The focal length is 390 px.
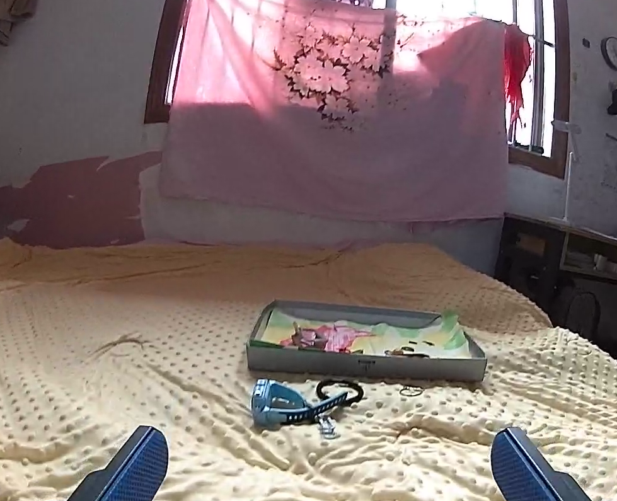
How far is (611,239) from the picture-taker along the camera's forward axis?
1.15 metres

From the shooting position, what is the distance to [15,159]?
1331mm

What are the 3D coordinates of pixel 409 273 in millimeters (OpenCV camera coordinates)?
(295, 62, 1108)

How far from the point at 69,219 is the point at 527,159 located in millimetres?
1955

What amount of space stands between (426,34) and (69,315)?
1.56 m

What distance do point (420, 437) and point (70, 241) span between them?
1.56 m

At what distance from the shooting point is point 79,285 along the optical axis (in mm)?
1048

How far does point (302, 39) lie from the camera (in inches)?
53.81

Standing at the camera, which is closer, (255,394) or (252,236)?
(255,394)

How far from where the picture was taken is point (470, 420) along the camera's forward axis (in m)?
0.38

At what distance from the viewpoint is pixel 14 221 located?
4.522 feet

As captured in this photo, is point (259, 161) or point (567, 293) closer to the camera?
point (567, 293)

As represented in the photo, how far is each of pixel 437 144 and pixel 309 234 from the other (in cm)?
61.3

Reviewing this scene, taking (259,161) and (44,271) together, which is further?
(259,161)

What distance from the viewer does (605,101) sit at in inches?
56.23

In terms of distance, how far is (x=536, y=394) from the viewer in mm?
456

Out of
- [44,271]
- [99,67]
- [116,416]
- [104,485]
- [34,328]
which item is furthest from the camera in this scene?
[99,67]

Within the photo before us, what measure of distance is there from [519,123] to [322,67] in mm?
907

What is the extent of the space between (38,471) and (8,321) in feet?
1.52

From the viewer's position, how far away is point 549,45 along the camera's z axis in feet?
4.70

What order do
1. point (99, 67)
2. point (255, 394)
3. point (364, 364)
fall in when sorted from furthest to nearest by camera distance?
point (99, 67) → point (364, 364) → point (255, 394)

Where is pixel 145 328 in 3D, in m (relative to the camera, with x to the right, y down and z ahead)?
(-0.277, 0.122, 0.608)

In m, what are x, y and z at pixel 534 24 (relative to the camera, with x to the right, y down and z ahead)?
(1.074, -1.198, 1.464)
